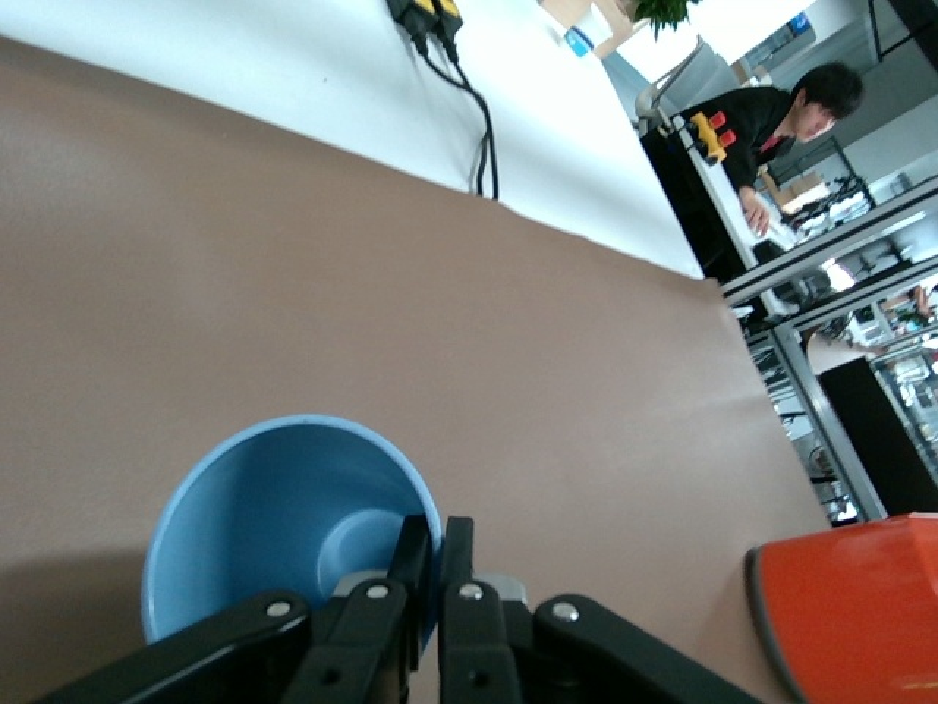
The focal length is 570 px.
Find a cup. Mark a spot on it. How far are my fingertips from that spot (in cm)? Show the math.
Where the fingertips would meet: pixel (437, 573), depth ≈ 16.4 cm
Cup: pixel (298, 505), depth ≈ 18.5 cm
Forward = object depth − fingertip depth = 18.5 − 16.4 = 2.1 cm
Right of the fingertips ≈ -4.7 cm
Down from the fingertips ≈ -1.4 cm
Distance = √(forward² + right² + down²) = √(2.1² + (-4.7)² + (-1.4)²) = 5.3 cm
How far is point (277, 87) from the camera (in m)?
0.416
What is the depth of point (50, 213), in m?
0.251
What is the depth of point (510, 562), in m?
0.371
